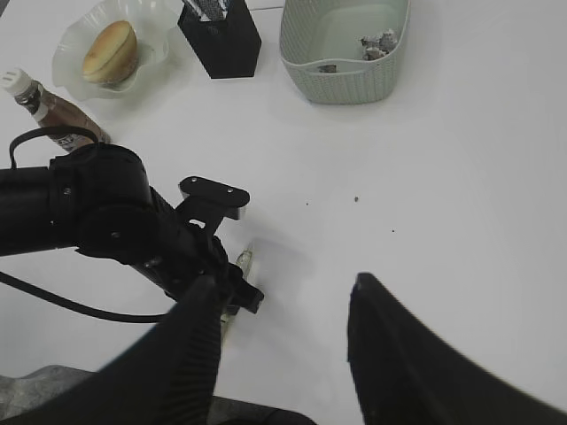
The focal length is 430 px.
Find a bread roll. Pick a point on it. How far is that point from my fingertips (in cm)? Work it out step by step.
Where the fingertips would meet: pixel (281, 286), depth ≈ 12.1 cm
Bread roll: pixel (111, 59), depth ≈ 67.9 cm
Forward = object depth − fingertip depth = 67.9 − 12.1 = 55.8 cm
Right of the fingertips ≈ -26.9 cm
Down from the fingertips ≈ -23.6 cm
Straight-line distance = √(forward² + right² + down²) = √(55.8² + (-26.9)² + (-23.6)²) = 66.3 cm
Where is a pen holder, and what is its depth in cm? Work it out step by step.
Pixel: (225, 44)
Edges: (191, 45), (259, 36)
Apparent size = √((259 − 191)² + (45 − 36)²) = 69 px
Real size ≈ 10.5 cm
Distance from the camera = focal length × real size / apparent size = 430 × 10.5 / 69 = 65.4 cm
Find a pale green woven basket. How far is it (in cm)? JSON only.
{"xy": [322, 34], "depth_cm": 64.9}
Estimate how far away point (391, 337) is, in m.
0.08
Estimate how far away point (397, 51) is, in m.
0.50
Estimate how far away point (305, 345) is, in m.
0.46
